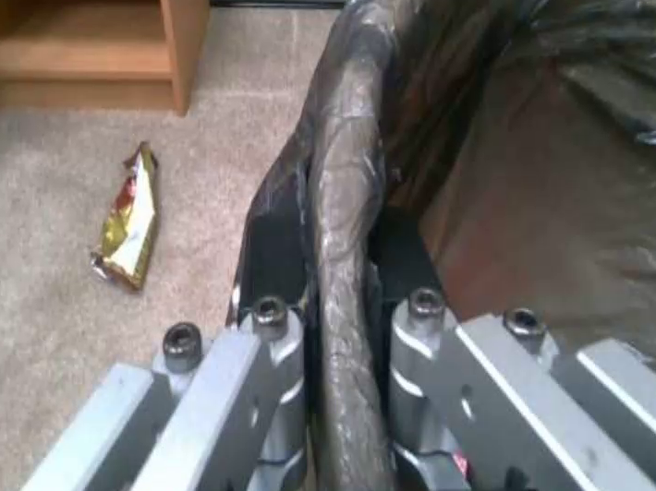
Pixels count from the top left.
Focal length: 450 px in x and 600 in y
Input: Roughly how long would you say the yellow snack wrapper seen at 130,223 is?
Output: 178 mm
Input: Set the gripper width for the yellow snack wrapper seen at 130,223: how wide is it?
Output: 70 mm
Input: Estimate the camera's range to the yellow snack wrapper seen at 130,223.
Output: 651 mm
